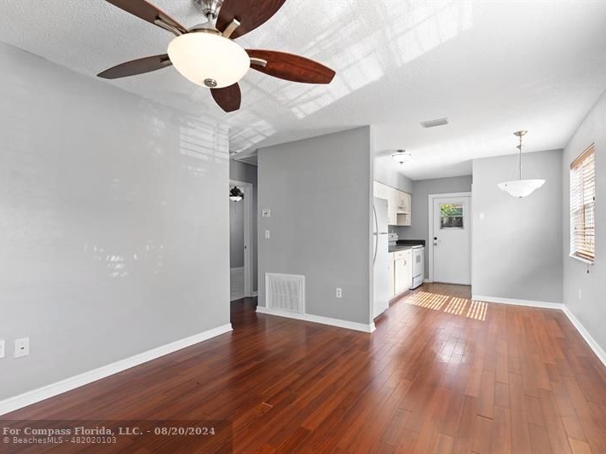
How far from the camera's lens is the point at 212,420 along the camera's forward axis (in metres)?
2.08

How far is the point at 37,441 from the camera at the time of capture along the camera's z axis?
6.09ft

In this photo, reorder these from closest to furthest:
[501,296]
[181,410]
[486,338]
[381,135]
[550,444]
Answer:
[550,444], [181,410], [486,338], [381,135], [501,296]

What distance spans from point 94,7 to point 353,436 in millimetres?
2925

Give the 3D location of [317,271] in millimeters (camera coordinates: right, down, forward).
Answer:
(191, 590, 4286)

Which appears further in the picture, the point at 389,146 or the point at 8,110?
the point at 389,146

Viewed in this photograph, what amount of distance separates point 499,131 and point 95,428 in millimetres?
4989

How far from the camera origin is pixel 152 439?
189cm

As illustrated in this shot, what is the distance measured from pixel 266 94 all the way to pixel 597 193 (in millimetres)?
3302

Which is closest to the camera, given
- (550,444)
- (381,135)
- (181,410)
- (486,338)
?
(550,444)

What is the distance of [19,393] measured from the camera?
222cm

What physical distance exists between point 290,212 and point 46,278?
2.85 m

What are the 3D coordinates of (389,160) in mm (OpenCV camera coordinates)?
(1571, -1215, 5916)

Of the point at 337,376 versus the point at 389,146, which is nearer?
the point at 337,376

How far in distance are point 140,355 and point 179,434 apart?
1.29 metres

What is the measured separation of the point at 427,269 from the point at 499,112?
4.69 meters

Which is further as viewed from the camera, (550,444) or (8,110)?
(8,110)

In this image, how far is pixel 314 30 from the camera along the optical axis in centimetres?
206

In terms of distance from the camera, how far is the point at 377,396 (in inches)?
93.3

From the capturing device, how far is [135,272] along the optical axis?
9.65 ft

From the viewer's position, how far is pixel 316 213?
432cm

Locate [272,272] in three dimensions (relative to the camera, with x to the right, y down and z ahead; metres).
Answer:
(-0.45, 0.66, 4.70)

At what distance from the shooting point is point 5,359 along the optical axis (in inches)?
85.4
